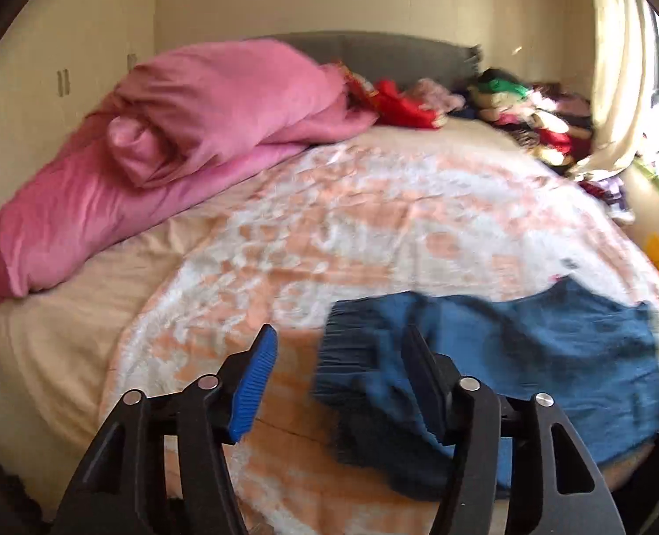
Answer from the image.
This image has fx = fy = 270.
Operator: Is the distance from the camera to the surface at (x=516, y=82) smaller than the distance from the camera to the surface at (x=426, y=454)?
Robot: No
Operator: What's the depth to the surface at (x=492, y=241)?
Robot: Around 336 mm
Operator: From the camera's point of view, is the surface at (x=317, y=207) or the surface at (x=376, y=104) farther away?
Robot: The surface at (x=376, y=104)
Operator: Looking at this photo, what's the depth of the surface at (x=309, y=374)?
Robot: Around 197 mm
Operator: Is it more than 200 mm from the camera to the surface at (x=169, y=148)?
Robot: Yes
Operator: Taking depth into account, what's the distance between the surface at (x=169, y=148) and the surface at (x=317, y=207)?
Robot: Around 241 mm
